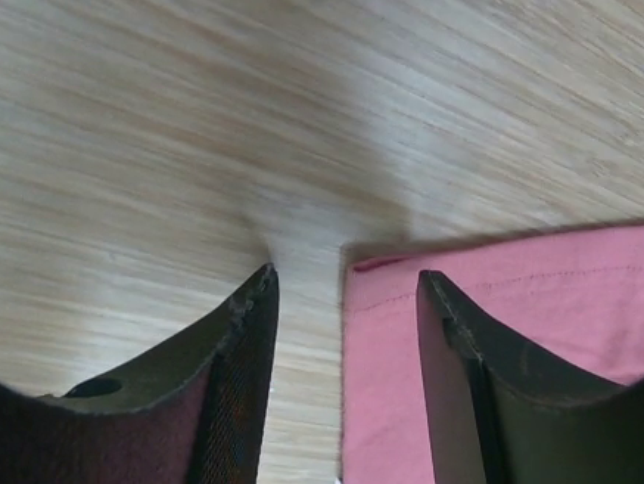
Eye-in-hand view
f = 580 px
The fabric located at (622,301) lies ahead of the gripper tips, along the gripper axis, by 1.8cm.
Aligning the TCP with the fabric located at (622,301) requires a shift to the right.
